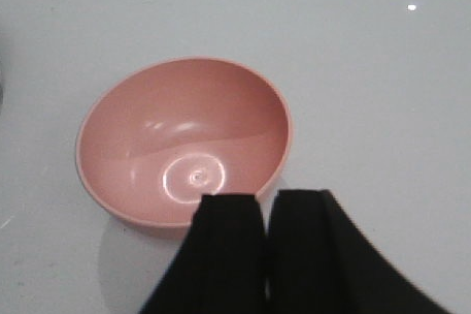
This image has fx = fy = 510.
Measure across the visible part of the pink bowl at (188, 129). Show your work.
Real span ~ 13.1 cm
Edge pixels: (81, 180), (284, 100)
Apparent span = sqrt((284 - 81)**2 + (180 - 100)**2) = 218 px
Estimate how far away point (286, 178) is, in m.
0.363
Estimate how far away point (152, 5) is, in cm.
51.1
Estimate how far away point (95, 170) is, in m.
0.314
